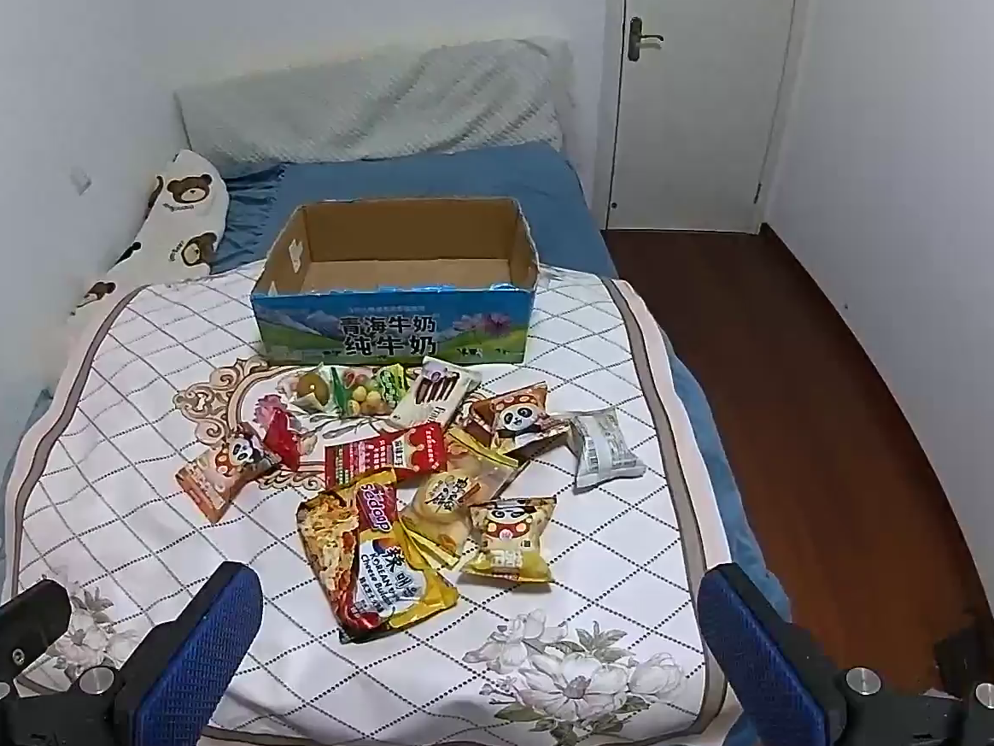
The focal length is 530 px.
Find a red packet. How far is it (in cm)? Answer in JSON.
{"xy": [413, 449], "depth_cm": 39.2}
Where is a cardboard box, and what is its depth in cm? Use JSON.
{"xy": [428, 273], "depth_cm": 59.7}
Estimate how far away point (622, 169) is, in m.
2.050
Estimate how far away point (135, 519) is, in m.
0.358
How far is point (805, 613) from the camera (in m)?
1.033
